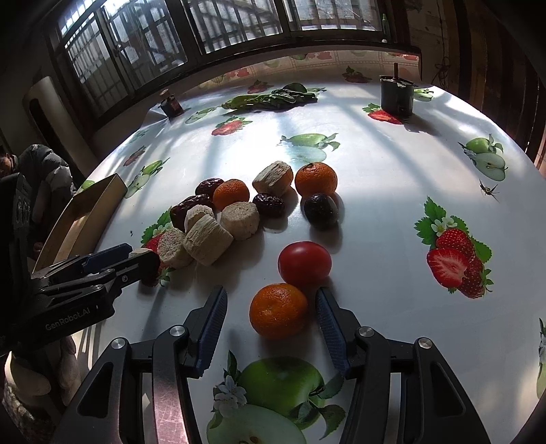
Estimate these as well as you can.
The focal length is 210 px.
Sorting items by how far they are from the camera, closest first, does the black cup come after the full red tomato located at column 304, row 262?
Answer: yes
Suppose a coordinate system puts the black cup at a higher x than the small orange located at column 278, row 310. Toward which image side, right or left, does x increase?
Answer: right
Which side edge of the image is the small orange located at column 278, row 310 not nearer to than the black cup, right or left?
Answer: right
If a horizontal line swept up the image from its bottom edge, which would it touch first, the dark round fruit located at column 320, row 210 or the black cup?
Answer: the dark round fruit
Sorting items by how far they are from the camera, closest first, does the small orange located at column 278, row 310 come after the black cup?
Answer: no
